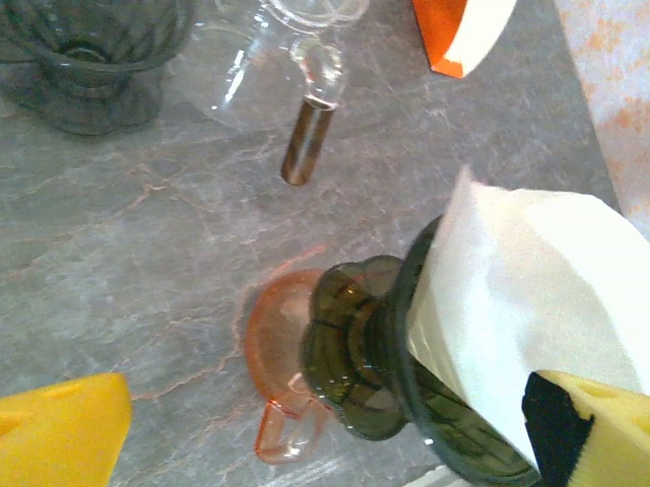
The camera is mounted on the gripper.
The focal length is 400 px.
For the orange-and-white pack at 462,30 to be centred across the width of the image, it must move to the left.
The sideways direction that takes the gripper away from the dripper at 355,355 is left.
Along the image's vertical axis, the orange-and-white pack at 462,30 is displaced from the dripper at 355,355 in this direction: up.
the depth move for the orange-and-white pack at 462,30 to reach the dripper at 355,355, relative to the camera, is closer
